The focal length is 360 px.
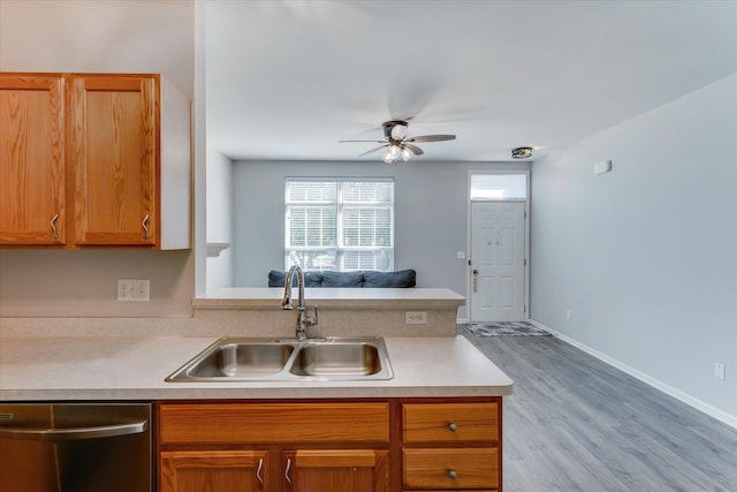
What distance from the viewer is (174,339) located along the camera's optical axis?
5.74ft

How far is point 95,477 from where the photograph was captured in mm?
1182

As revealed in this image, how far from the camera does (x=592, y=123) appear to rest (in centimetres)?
396

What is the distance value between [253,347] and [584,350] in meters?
4.29

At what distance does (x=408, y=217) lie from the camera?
19.4ft

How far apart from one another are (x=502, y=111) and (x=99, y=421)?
3.75 m

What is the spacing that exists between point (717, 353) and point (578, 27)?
265 centimetres

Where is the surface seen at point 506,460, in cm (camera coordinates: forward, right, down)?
(227, 86, 134)

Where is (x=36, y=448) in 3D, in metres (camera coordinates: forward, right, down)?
(1.17, -1.08, 0.66)

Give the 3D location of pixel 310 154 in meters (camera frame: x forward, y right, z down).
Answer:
(5.45, -0.88, -1.37)

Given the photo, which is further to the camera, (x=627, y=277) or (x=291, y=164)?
(x=291, y=164)

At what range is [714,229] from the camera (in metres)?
2.84

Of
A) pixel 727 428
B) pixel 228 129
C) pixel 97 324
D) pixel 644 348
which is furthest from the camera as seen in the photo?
pixel 228 129

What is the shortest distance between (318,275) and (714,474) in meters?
4.30

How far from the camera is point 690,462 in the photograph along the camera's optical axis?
2.24m

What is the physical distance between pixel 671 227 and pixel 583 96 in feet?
4.66

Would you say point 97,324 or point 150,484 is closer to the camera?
point 150,484

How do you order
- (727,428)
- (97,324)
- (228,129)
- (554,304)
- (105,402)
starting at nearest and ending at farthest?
(105,402) → (97,324) → (727,428) → (228,129) → (554,304)

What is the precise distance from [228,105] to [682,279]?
4356 mm

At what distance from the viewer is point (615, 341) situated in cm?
394

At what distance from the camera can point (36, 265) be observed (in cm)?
178

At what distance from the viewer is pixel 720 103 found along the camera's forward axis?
9.22ft

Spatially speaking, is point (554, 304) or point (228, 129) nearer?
point (228, 129)
